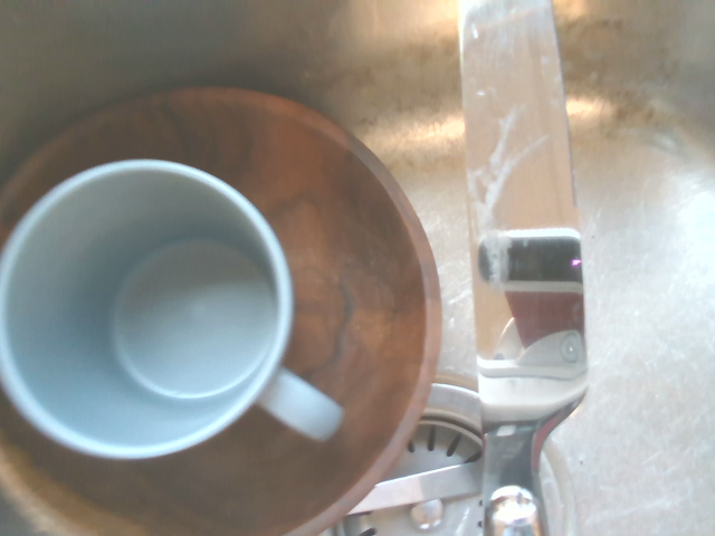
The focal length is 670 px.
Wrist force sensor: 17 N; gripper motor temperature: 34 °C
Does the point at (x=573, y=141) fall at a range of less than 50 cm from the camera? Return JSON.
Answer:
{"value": true}
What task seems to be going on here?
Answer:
Clearing or washing dishes
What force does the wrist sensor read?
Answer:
17 N
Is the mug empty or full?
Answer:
The mug is empty.
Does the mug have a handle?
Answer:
Yes, it does.
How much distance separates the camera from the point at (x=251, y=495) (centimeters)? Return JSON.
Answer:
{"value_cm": 27.5}
